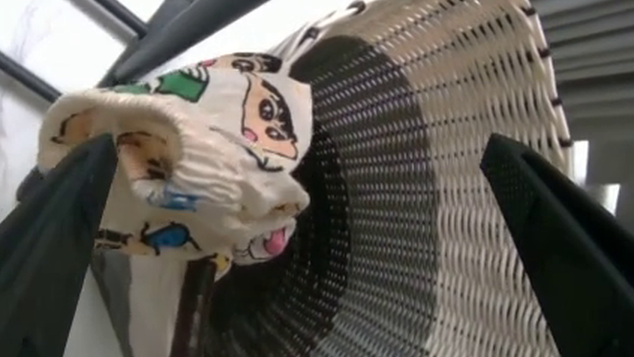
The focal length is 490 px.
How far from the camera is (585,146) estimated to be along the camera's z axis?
118.0 centimetres

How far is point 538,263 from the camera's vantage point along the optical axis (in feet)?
0.729

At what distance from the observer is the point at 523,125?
476mm

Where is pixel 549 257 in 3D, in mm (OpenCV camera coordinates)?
(95, 32, 214)

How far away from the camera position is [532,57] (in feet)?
1.457

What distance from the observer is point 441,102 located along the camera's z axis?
56.8 centimetres

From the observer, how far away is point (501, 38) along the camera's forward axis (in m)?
0.463

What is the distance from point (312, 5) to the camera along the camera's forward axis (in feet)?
2.719

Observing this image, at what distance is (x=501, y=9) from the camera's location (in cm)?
44.4

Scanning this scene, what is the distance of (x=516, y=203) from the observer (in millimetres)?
241

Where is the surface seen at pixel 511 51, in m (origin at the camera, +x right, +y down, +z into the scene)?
(0.176, -0.116, 0.460)
